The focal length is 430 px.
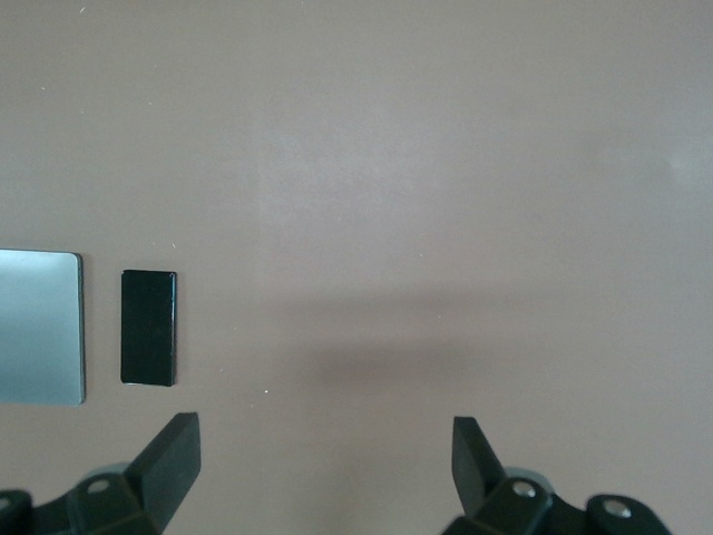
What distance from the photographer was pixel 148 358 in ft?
1.93

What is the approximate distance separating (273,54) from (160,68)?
5.81 inches

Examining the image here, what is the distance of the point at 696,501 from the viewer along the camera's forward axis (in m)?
0.60

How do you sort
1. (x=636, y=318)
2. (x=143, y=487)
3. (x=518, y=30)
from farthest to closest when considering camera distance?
(x=636, y=318)
(x=518, y=30)
(x=143, y=487)

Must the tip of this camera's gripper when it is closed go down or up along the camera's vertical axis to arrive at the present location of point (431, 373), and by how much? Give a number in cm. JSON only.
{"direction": "down", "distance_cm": 8.3}

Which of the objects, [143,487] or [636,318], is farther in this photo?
[636,318]

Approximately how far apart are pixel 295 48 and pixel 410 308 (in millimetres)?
369

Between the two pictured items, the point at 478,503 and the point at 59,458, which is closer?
the point at 478,503

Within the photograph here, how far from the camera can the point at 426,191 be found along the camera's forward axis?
22.26 inches

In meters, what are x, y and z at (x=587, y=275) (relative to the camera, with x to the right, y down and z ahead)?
(0.306, 0.009, 0.574)

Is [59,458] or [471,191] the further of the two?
[59,458]

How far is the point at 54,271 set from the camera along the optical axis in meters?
0.58

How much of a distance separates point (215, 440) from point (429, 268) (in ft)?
1.26

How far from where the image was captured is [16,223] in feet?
1.89

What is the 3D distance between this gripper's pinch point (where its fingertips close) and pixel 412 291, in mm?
424

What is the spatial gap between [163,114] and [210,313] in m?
0.27

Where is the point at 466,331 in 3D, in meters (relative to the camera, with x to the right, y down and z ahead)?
(0.145, 0.084, 0.583)

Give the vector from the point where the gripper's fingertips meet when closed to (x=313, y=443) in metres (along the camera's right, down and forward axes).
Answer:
(-0.053, 0.183, 0.438)

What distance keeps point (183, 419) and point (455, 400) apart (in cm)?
50.6

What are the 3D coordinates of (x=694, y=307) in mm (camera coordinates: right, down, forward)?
(453, 51, 577)

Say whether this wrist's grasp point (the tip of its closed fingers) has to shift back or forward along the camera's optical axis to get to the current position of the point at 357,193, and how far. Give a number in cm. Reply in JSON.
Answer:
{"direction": "forward", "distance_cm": 40.3}

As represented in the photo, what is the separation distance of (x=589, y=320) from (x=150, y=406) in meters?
0.62

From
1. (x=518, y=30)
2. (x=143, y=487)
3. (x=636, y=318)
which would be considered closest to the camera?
(x=143, y=487)

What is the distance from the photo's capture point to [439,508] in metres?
0.61

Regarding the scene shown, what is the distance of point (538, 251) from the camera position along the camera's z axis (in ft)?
1.88

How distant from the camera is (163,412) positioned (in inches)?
23.63

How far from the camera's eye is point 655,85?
0.55m
